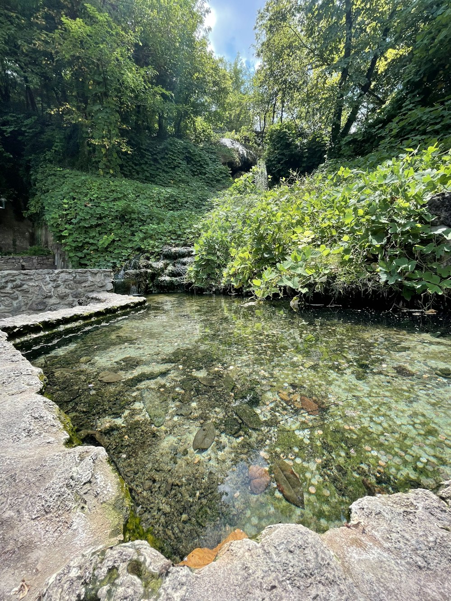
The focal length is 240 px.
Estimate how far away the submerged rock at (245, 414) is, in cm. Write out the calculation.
Edges: (239, 404), (259, 428)
Real span: about 16.6 cm
Span in pixels = sqrt((259 - 239)^2 + (428 - 404)^2) = 31 px
Depth = focal length * real span / span in pixels = 240 * 16.6 / 31 = 128.5 cm
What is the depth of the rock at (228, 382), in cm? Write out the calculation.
Edges: (228, 374), (228, 391)
Real span: about 11.5 cm
Span in pixels = 391 - 374 = 17 px
Depth = focal length * real span / span in pixels = 240 * 11.5 / 17 = 162.4 cm
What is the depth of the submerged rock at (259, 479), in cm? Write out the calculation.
Edges: (257, 465), (257, 494)
Real span: about 11.1 cm
Span in pixels = 494 - 465 = 29 px
Depth = focal length * real span / span in pixels = 240 * 11.1 / 29 = 91.9 cm
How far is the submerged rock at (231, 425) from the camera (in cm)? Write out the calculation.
Edges: (232, 416), (232, 435)
Real span: about 9.5 cm
Span in pixels = 435 - 416 = 19 px
Depth = focal length * real span / span in pixels = 240 * 9.5 / 19 = 120.0 cm
